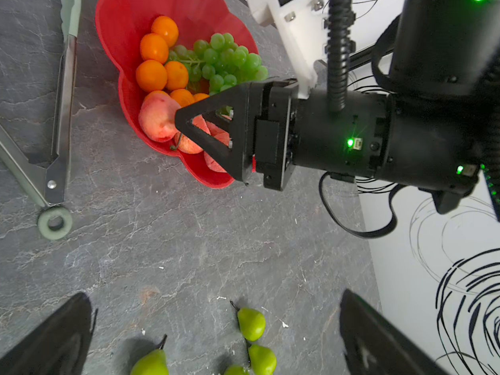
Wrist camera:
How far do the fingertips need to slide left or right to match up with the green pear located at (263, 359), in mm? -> Probably 56 millimetres to the right.
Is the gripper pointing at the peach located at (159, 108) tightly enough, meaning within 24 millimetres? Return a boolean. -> False
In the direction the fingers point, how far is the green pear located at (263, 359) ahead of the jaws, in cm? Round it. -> Roughly 12 centimetres ahead of the tips.
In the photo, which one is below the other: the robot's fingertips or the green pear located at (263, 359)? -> The green pear located at (263, 359) appears below the robot's fingertips in the photo.
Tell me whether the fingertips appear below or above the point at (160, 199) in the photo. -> In the photo, the fingertips are below the point at (160, 199).
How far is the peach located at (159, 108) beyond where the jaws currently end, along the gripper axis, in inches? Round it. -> Looks like 7 inches.
